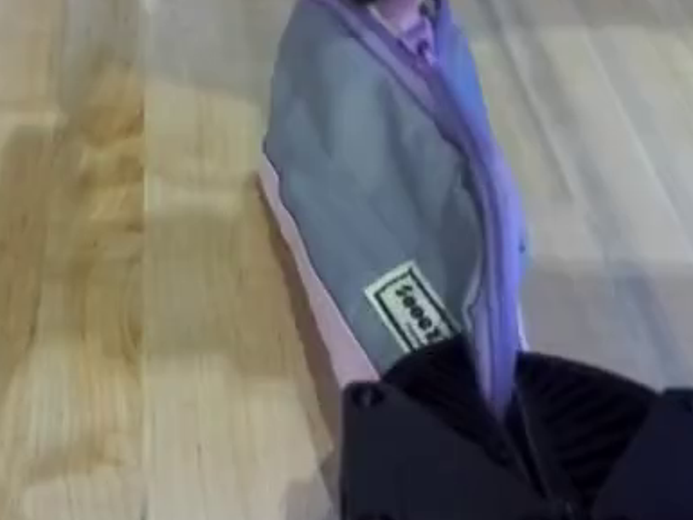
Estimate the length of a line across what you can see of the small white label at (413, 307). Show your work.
Actual size ≈ 1.8 cm
Edge pixels: (385, 327), (434, 293)
Size in the image = √((434 - 385)² + (327 - 293)²) = 60 px
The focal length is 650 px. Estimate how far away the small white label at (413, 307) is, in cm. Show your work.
Depth = focal length · actual size / size in the image = 650 · 1.8 / 60 = 19.5 cm
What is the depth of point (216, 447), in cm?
26.9
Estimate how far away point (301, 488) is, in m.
0.263
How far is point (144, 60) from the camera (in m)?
0.385
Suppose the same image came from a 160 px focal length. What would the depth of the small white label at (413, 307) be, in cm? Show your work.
Depth = focal length · actual size / size in the image = 160 · 1.8 / 60 = 4.8 cm
